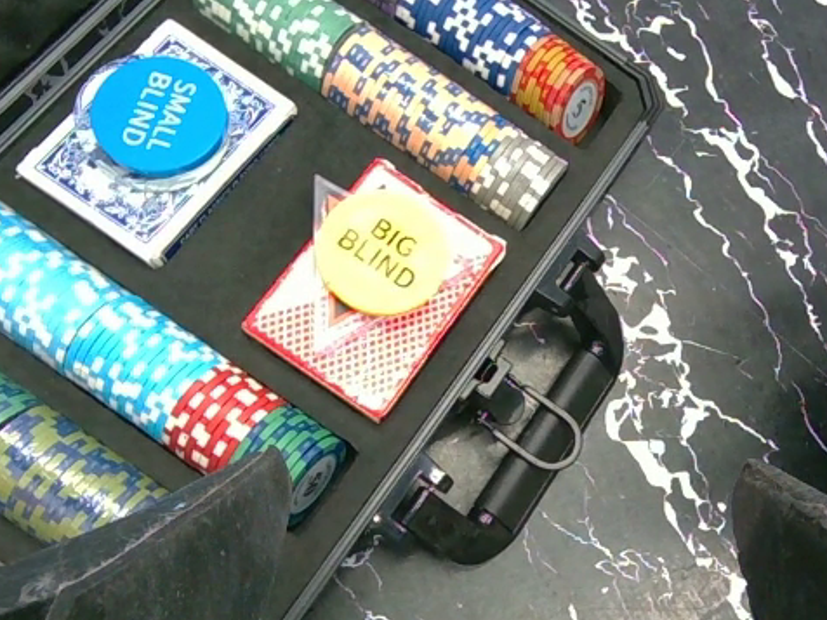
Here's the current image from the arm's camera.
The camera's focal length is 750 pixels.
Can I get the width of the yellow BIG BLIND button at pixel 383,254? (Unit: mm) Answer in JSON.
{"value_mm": 51}

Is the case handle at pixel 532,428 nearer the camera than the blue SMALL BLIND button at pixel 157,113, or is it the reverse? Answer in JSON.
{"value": "blue SMALL BLIND button"}

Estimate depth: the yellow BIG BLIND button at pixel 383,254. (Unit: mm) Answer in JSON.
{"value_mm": 286}

